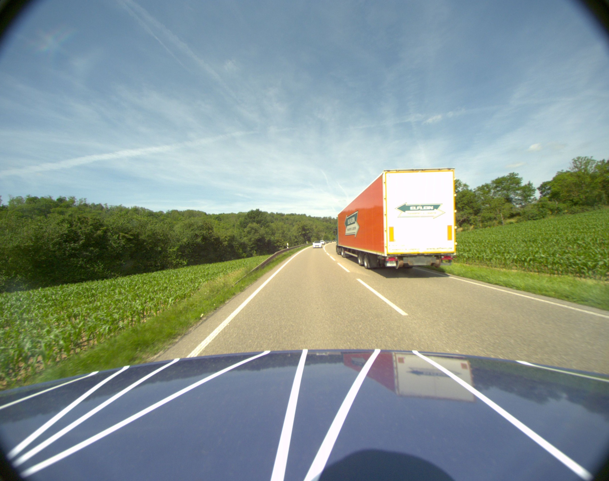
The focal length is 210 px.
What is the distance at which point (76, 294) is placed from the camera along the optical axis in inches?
532

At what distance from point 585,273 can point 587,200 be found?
235 feet

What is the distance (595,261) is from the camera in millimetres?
8616

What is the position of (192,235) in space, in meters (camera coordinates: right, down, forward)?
(-21.05, -1.40, 39.78)

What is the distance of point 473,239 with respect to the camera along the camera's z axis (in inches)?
241

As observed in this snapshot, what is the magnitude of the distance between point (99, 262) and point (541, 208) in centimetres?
9184

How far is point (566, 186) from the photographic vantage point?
175 ft

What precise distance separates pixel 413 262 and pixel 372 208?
3.70 meters

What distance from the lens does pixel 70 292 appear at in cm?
1350

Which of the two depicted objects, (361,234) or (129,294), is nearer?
(361,234)

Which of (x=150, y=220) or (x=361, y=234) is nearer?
(x=361, y=234)

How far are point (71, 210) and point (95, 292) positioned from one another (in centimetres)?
2347

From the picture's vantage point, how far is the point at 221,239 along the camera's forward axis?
47207 mm

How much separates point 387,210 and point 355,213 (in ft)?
18.1

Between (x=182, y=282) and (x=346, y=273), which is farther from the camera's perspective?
(x=182, y=282)

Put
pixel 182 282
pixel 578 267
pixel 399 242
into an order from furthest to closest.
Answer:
pixel 182 282
pixel 578 267
pixel 399 242

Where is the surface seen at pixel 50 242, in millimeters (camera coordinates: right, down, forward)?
(-28670, -13, 24024)

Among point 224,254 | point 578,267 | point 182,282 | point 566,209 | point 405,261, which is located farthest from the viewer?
point 566,209

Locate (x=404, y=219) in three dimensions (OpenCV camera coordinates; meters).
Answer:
(2.80, -0.68, 6.08)

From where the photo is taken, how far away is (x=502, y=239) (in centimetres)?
2458

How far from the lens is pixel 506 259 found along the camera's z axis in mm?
11664

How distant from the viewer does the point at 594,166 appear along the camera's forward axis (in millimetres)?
51166

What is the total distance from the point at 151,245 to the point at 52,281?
1311 cm
